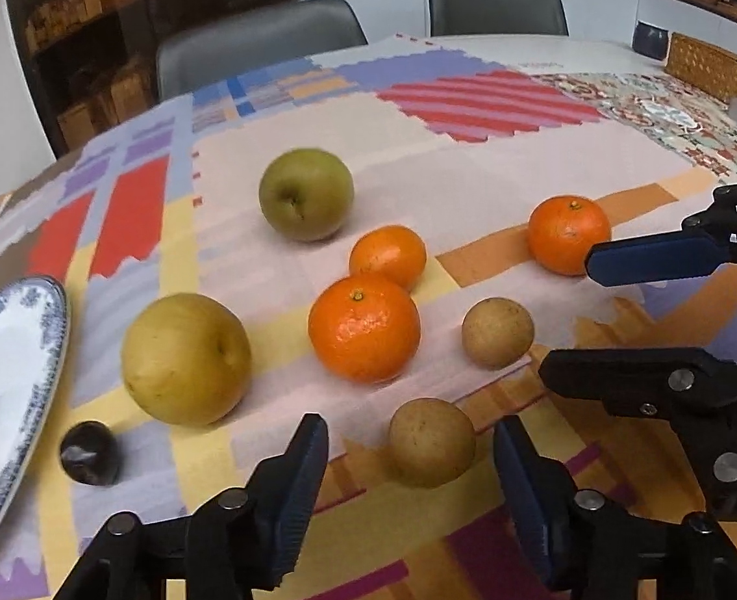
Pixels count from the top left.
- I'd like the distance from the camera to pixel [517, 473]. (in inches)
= 3.5
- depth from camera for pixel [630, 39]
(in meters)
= 1.267
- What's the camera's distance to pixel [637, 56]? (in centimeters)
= 60.8
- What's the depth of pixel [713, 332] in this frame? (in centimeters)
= 14.1
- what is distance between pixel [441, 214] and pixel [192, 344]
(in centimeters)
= 15.1
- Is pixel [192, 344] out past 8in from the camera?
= No
